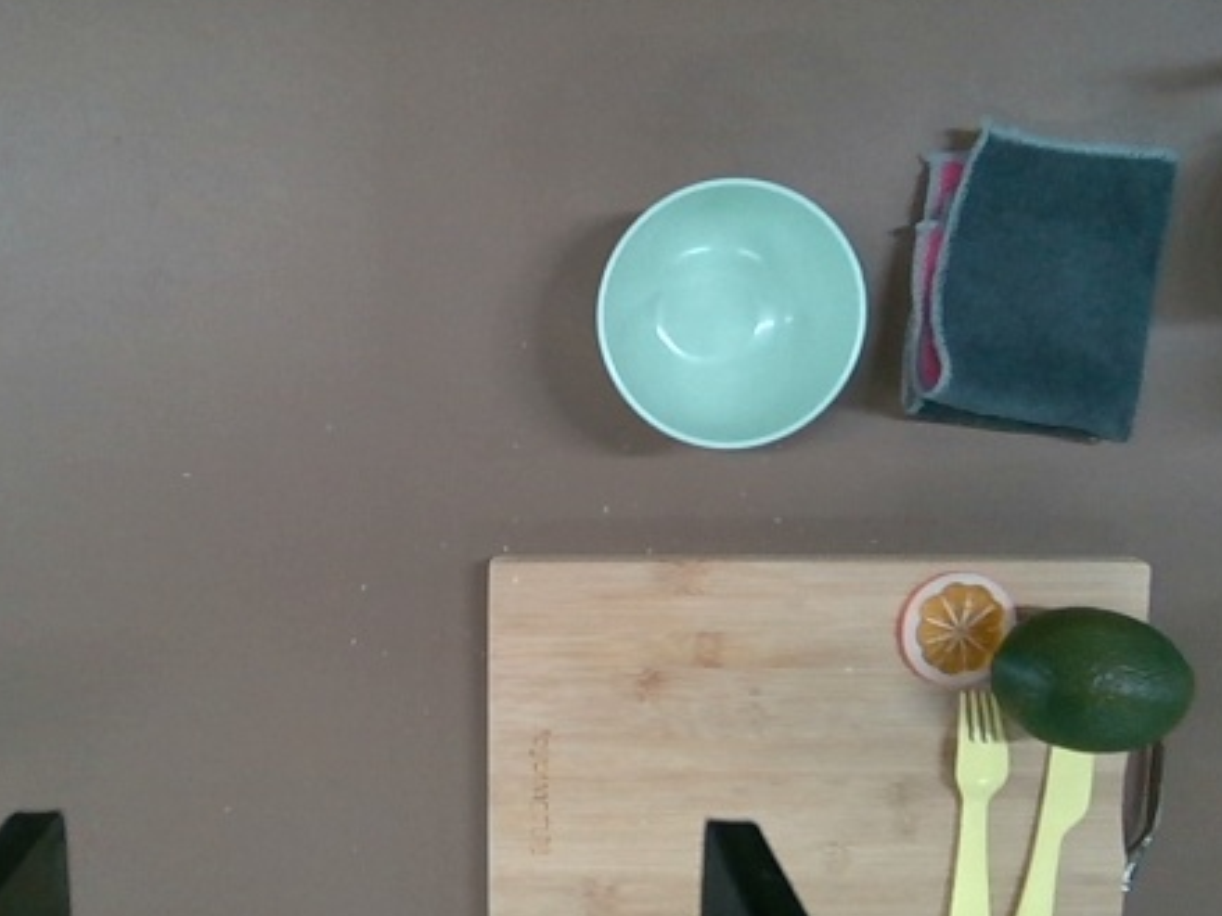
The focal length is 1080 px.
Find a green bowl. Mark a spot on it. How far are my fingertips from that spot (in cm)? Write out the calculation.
Where the fingertips would meet: pixel (395, 845), depth ≈ 16.4 cm
Green bowl: pixel (733, 296), depth ≈ 51.9 cm
Ahead = object depth - fingertip depth = 51.9 - 16.4 = 35.5 cm
Right of the fingertips ≈ 13.9 cm
Down from the fingertips ≈ -13.5 cm
Total distance = sqrt(ahead^2 + right^2 + down^2) = sqrt(35.5^2 + 13.9^2 + (-13.5)^2) = 40.4 cm
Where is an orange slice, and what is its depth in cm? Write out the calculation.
Pixel: (956, 616)
Opposite edges: (927, 677), (978, 575)
Size in pixels = sqrt((978 - 927)^2 + (677 - 575)^2) = 114 px
Real size ≈ 5.7 cm
Distance from the camera = focal length * real size / size in pixels = 1080 * 5.7 / 114 = 54.0 cm
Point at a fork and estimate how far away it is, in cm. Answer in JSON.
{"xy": [981, 753], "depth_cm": 53.9}
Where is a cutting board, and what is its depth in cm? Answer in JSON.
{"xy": [672, 697], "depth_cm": 54.7}
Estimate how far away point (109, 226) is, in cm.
53.9
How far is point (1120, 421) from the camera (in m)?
0.516
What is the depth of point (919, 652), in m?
0.536
